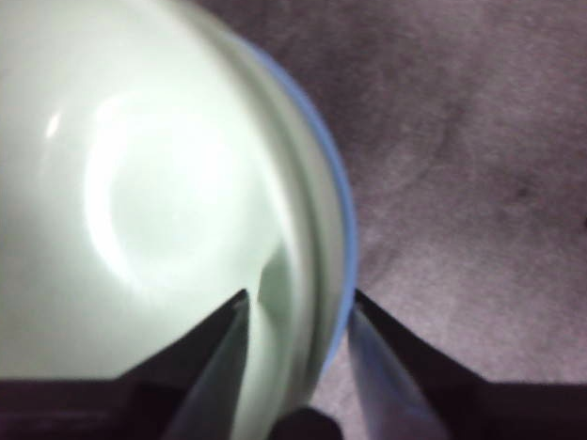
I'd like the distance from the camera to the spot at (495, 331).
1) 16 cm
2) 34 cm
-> 1
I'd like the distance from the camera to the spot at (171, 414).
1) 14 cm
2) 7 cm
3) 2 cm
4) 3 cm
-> 2
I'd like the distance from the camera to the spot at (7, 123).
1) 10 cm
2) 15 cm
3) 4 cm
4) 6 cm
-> 2
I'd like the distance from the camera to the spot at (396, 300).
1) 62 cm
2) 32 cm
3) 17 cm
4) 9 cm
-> 3
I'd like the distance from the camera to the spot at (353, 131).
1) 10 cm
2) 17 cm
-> 2
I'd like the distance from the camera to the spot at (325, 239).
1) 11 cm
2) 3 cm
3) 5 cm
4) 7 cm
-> 1
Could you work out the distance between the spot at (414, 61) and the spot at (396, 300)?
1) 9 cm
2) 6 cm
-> 1
